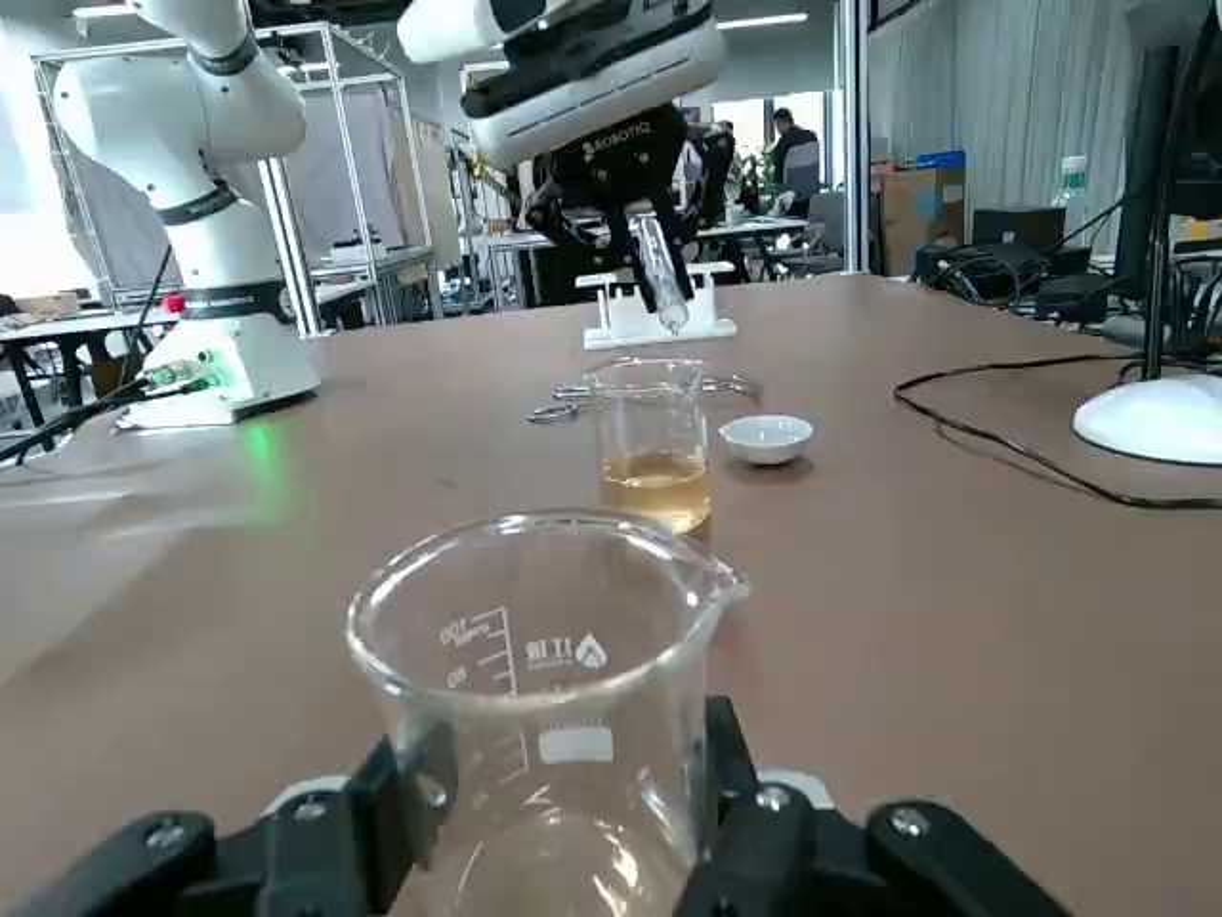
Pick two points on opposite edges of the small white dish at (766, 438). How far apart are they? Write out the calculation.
Real size ≈ 6.0 cm
Edges: (724, 440), (808, 440)
Apparent size = 808 − 724 = 84 px
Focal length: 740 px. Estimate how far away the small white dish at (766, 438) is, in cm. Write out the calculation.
Depth = focal length × real size / apparent size = 740 × 6.0 / 84 = 52.9 cm
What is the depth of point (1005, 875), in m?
0.088
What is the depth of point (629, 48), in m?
0.344
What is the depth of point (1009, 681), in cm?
30.1
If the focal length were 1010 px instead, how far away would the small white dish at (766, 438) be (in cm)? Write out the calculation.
Depth = focal length × real size / apparent size = 1010 × 6.0 / 84 = 72.1 cm
